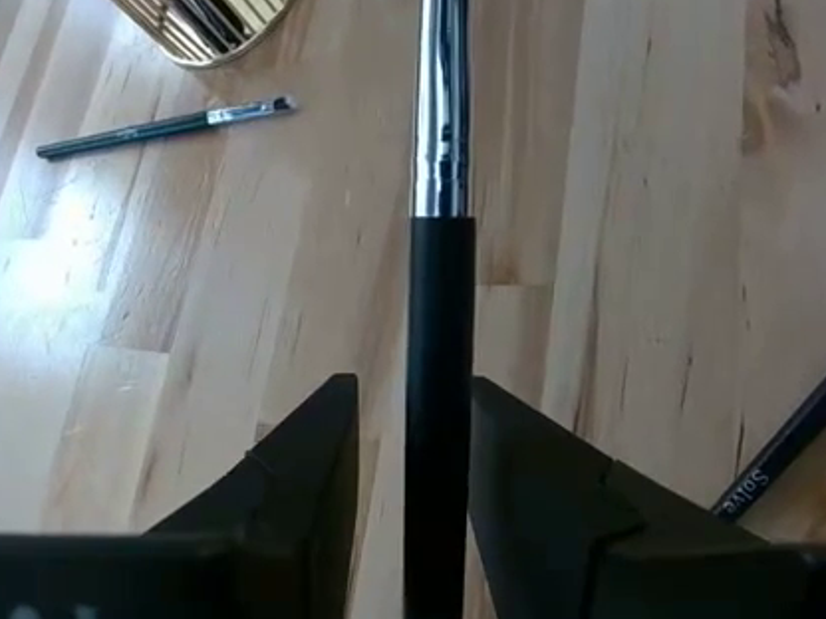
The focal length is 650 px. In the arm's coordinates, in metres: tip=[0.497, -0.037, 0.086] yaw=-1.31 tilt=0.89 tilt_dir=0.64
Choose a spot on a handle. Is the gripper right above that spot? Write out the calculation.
Handle: pixel (441, 284)
Going straight down, the gripper lands at: (514, 479)
Gap right in the picture ≈ 0.012 m (measured parallel to the ground, though from here the point appears left of the landing spot)
Gap up in the picture ≈ 0.010 m
Picture right, in the arm's axes = (cos(yaw), sin(yaw)) = (cos(-1.31), sin(-1.31)) = (0.258, -0.966)
Picture up, in the arm's axes = (-sin(yaw), cos(yaw)) = (0.966, 0.258)
Move = gap right × picture right + gap up × picture up = 0.012 × (0.258, -0.966) + 0.010 × (0.966, 0.258) = (0.013, -0.009) m
Target = tip + move = (0.497, -0.037) + (0.013, -0.009) = (0.510, -0.046) m
Length of the move = √(0.013² + (-0.009)²) = 0.016 m
Lined up (within 0.02 m)? 0.016 < 0.02, so yes
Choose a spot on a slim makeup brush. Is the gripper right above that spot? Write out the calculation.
Slim makeup brush: pixel (441, 241)
Going straight down, the gripper lands at: (514, 479)
Gap right in the picture ≈ 0.013 m (measured parallel to the ground, though from here the point appears left of the landing spot)
Gap up in the picture ≈ 0.015 m
Picture right, in the arm's axes = (cos(yaw), sin(yaw)) = (cos(-1.31), sin(-1.31)) = (0.258, -0.966)
Picture up, in the arm's axes = (-sin(yaw), cos(yaw)) = (0.966, 0.258)
Move = gap right × picture right + gap up × picture up = 0.013 × (0.258, -0.966) + 0.015 × (0.966, 0.258) = (0.018, -0.009) m
Target = tip + move = (0.497, -0.037) + (0.018, -0.009) = (0.515, -0.046) m
Length of the move = √(0.018² + (-0.009)²) = 0.02012 m
Lined up (within 0.02 m)? 0.02012 ≥ 0.02, so no
